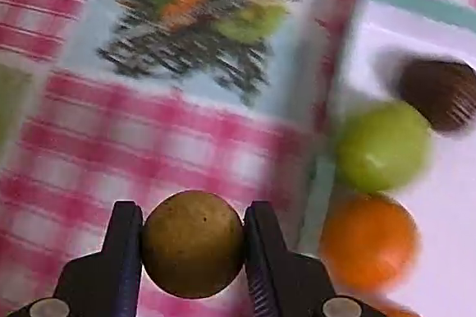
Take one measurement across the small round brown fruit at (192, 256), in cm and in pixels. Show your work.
Physical size ≈ 2.6 cm
Endpoints: (192, 190), (192, 299)
Size in pixels = 299 - 190 = 109 px
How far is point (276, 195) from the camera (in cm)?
19.6
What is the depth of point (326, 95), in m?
0.218
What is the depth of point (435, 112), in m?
0.191
